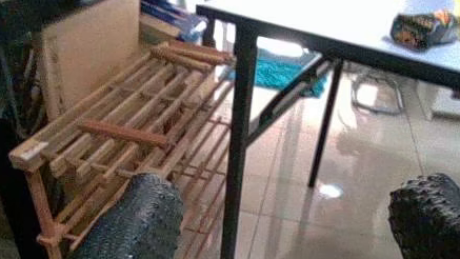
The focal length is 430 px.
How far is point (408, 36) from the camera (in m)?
0.50
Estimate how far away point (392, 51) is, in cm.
49.3
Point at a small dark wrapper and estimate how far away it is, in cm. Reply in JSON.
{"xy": [419, 32], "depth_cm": 49.2}
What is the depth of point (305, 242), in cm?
118.1
